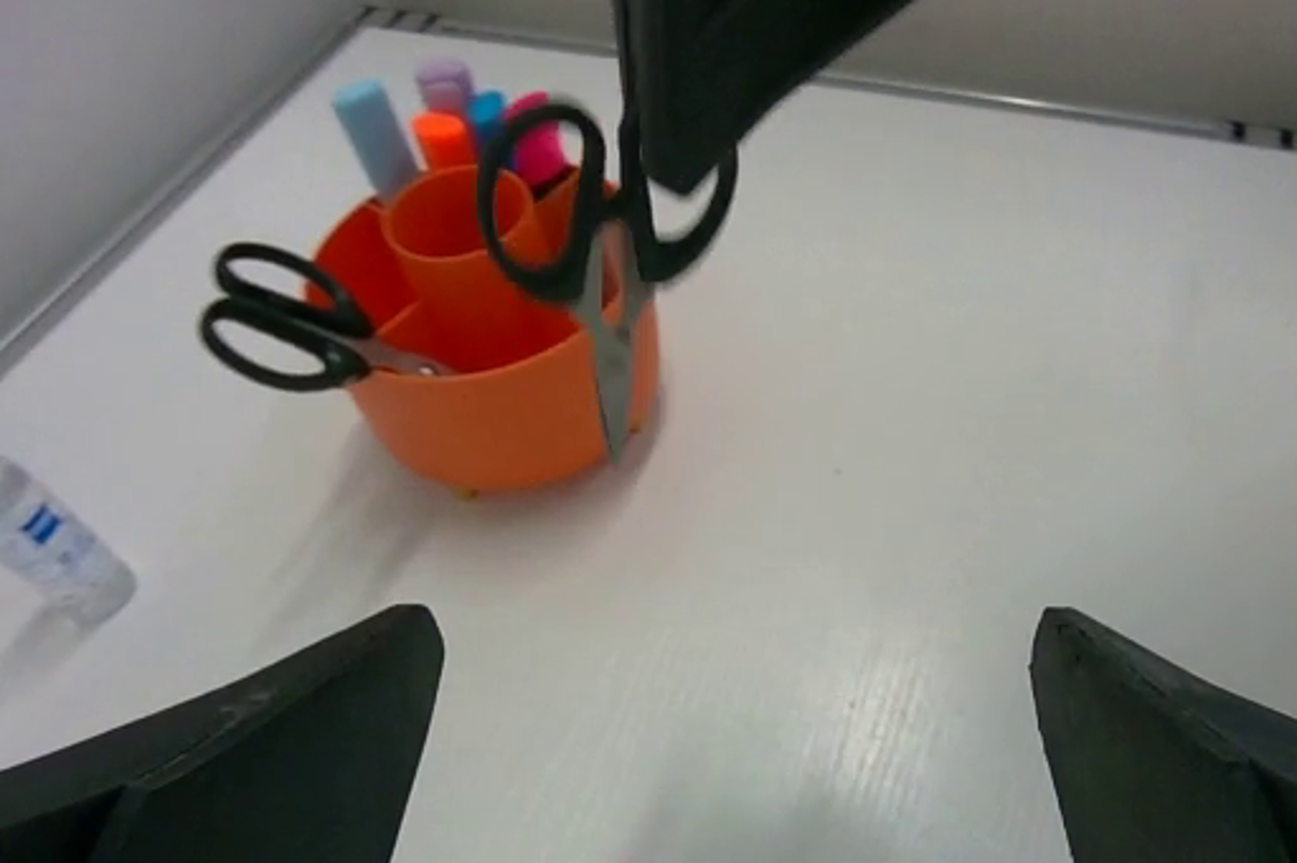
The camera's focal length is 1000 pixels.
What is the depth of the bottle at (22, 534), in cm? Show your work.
Actual size ≈ 3.3 cm
Edge pixels: (0, 562), (53, 497)
Apparent size = sqrt((53 - 0)^2 + (562 - 497)^2) = 84 px
Depth = focal length * actual size / apparent size = 1000 * 3.3 / 84 = 39.3 cm
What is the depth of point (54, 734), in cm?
40.8
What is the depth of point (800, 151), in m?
0.619
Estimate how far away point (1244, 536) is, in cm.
43.6
